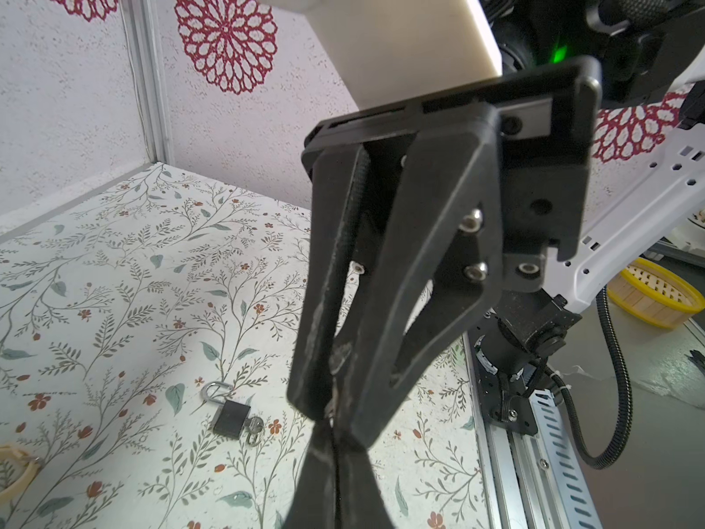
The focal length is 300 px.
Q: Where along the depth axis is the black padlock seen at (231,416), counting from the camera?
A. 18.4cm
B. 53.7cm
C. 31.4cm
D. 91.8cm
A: C
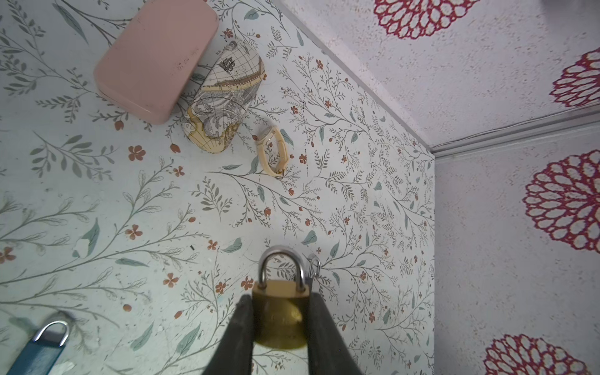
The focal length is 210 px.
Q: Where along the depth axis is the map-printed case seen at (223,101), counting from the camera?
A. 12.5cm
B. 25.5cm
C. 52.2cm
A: B
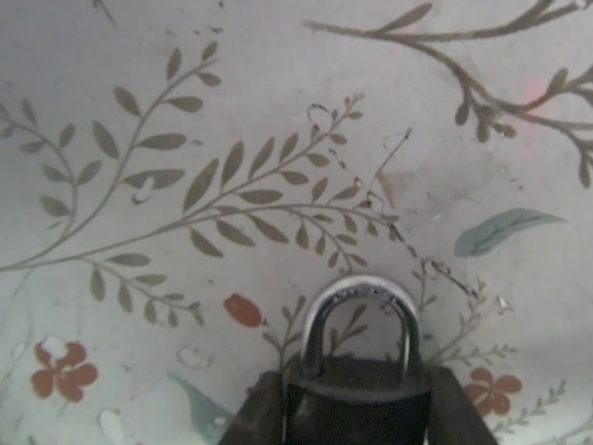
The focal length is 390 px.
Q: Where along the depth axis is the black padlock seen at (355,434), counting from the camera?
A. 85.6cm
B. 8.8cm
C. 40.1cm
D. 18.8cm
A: B
